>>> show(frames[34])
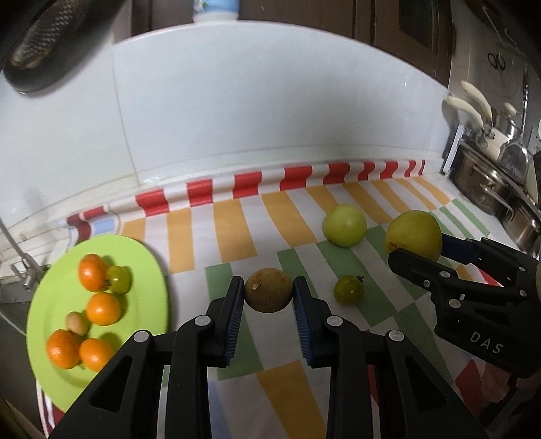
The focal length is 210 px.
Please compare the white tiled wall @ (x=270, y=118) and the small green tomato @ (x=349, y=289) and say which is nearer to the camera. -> Going with the small green tomato.
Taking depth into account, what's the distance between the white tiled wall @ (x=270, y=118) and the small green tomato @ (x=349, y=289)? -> I get 23.0 centimetres.
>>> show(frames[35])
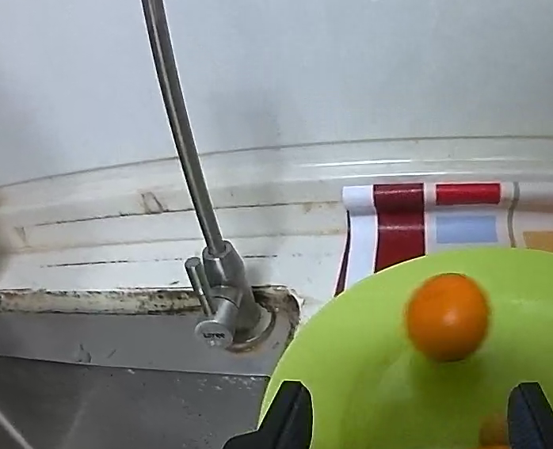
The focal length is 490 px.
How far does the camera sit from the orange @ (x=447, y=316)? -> 19.6 centimetres, roughly.
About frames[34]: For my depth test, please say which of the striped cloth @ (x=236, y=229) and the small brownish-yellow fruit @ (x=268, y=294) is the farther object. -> The striped cloth is more distant.
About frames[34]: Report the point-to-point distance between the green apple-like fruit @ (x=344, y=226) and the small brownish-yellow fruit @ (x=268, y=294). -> The distance is about 14.0 centimetres.
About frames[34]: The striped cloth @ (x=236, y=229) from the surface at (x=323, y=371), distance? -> 18.2 centimetres or so.
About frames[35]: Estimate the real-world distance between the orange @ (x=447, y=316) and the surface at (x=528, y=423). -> Roughly 11.1 centimetres in a straight line.
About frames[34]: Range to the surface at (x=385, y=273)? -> The depth is 20.5 centimetres.
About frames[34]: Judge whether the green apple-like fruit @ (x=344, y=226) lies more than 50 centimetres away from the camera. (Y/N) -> N
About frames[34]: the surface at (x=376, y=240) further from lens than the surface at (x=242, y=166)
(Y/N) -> N
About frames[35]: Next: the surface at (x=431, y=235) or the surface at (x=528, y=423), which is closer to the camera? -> The surface at (x=528, y=423), I think.
